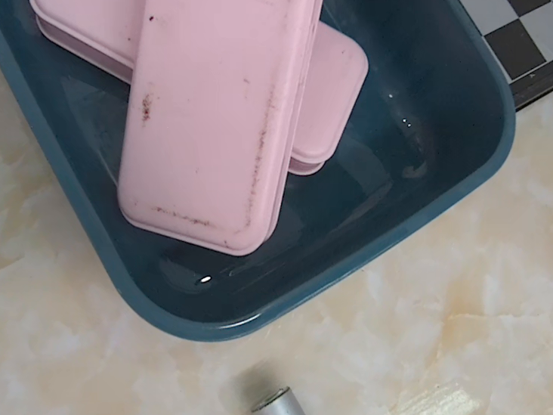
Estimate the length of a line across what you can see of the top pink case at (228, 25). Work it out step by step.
True size ≈ 8.1 cm
Edges: (143, 10), (312, 40)
Apparent size = sqrt((312 - 143)^2 + (40 - 10)^2) = 172 px
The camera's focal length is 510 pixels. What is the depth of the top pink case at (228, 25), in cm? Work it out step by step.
Distance = focal length * true size / apparent size = 510 * 8.1 / 172 = 24.0 cm
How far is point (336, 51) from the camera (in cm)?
31.4
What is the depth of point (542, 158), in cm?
37.4
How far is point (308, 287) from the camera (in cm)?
24.0
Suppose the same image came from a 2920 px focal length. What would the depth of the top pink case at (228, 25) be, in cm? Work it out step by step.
Distance = focal length * true size / apparent size = 2920 * 8.1 / 172 = 137.5 cm
